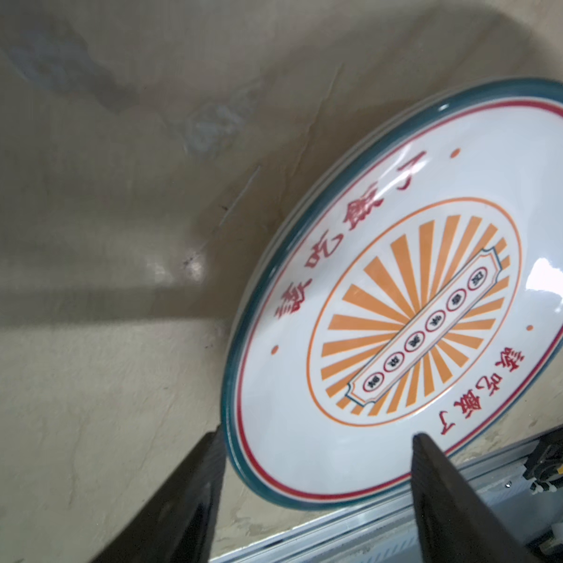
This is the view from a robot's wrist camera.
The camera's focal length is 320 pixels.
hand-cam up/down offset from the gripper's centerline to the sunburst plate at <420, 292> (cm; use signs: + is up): +1.9
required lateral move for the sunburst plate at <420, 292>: right
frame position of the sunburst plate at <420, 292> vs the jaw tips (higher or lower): higher
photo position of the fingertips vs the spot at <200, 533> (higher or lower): higher
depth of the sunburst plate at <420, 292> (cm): 13.9
